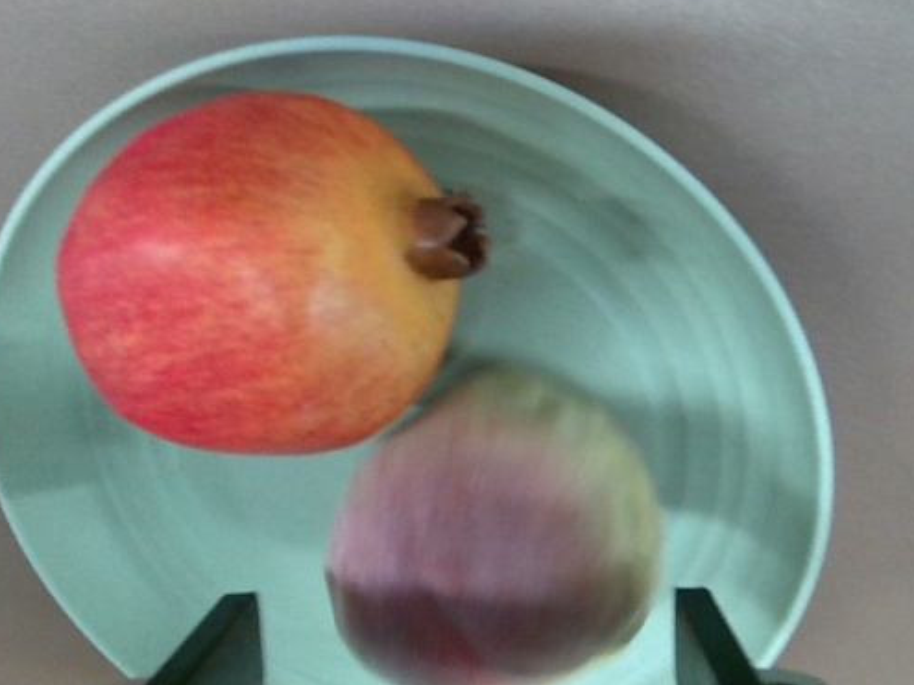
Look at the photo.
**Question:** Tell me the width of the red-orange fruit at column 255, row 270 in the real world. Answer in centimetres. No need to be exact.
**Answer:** Maybe 8cm.

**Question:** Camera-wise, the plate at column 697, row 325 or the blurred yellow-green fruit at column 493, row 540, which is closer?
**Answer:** Looks like the blurred yellow-green fruit.

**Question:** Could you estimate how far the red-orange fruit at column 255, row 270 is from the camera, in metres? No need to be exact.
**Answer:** Depth: 0.13m.

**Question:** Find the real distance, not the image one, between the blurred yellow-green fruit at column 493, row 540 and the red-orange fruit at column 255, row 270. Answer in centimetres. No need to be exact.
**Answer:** 7cm or so.

